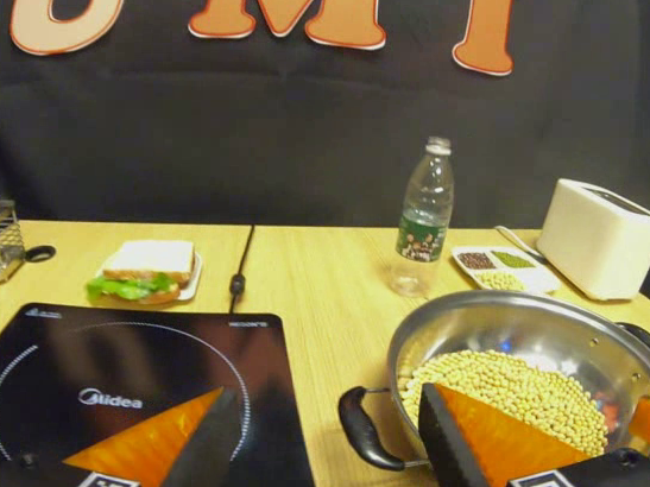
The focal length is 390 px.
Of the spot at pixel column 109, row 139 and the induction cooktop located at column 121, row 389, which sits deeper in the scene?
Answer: The spot at pixel column 109, row 139 is deeper.
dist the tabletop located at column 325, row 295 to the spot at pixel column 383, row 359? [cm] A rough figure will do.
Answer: Close to 14 centimetres.
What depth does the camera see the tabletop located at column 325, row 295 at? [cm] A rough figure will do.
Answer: About 49 centimetres.
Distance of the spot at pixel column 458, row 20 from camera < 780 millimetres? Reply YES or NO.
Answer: YES
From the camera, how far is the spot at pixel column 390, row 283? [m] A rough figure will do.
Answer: 0.51 metres or so.
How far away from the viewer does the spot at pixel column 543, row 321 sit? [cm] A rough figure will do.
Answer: Its depth is about 34 centimetres.
